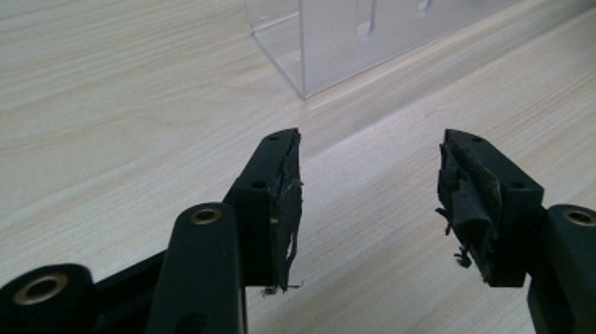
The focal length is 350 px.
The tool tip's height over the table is 5.0 cm.
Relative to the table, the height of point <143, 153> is 0.0 cm.
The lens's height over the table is 14.9 cm.
